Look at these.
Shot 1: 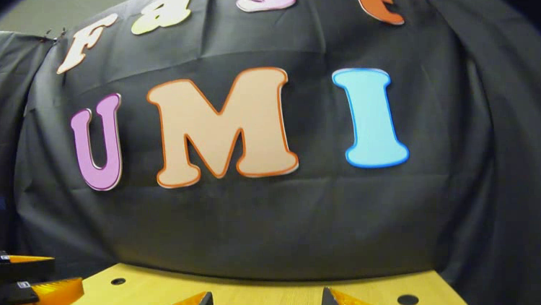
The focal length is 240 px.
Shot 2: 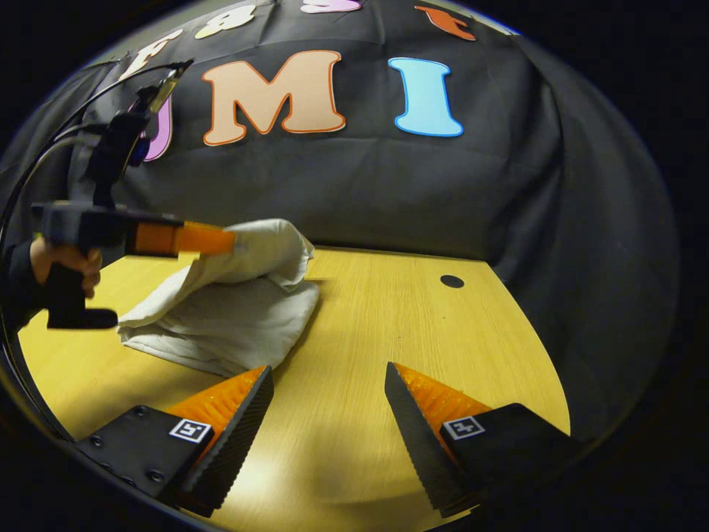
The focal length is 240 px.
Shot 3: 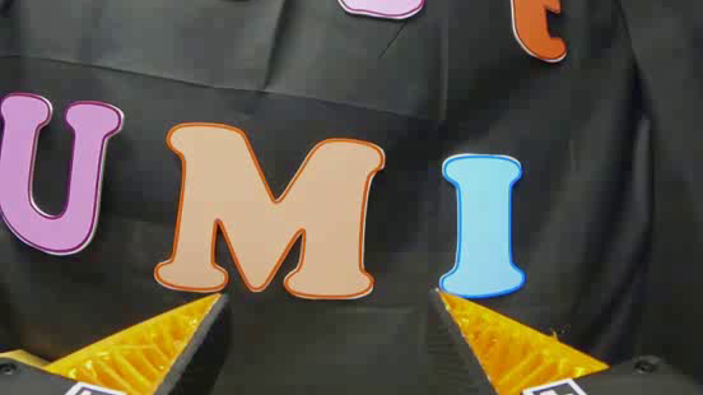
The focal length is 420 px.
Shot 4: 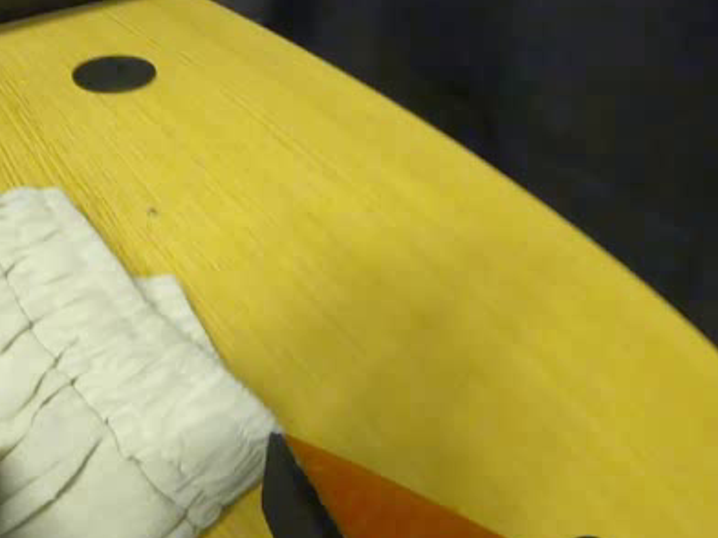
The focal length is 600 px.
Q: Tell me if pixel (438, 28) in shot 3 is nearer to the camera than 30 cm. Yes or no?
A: No
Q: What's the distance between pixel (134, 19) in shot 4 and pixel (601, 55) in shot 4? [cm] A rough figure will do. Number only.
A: 46
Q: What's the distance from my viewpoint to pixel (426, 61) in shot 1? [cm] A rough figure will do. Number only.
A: 53
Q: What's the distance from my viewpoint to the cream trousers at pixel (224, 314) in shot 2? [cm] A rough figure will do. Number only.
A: 30
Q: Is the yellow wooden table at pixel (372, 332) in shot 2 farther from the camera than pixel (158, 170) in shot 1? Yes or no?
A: No
